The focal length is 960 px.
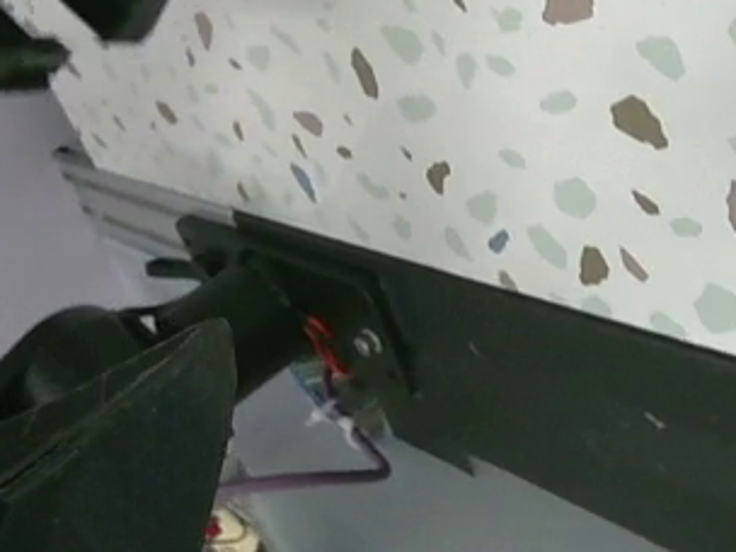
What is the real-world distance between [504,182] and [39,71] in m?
0.150

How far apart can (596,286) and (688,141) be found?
0.268 feet

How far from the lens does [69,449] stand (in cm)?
10.0

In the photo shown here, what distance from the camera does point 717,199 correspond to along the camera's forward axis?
25.5cm

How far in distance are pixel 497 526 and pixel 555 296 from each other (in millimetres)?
192

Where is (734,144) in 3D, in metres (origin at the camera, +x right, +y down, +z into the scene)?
(0.096, -0.035, 0.239)

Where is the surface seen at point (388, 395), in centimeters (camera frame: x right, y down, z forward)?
(1.2, 6.1, 49.5)

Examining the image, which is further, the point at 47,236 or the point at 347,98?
the point at 47,236

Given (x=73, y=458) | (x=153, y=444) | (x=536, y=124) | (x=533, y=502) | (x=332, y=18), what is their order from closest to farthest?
(x=73, y=458), (x=153, y=444), (x=536, y=124), (x=332, y=18), (x=533, y=502)

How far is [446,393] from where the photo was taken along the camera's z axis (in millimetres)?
450

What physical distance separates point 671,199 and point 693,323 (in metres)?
0.046

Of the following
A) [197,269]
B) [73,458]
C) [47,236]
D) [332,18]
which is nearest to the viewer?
[73,458]

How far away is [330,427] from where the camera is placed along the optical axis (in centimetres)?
61.8

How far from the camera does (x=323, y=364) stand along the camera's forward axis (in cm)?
53.4

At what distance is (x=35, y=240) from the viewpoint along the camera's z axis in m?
0.746

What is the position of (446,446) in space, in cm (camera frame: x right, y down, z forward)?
(4.0, 8.6, 48.4)

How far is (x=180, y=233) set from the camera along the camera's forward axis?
59.8 centimetres

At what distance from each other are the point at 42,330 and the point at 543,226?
25.4cm

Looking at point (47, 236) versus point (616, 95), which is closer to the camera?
point (616, 95)

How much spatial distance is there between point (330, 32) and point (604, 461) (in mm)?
198

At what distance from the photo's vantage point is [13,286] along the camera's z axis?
29.27 inches

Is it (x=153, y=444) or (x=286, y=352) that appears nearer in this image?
(x=153, y=444)

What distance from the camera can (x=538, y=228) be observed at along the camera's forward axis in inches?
12.94
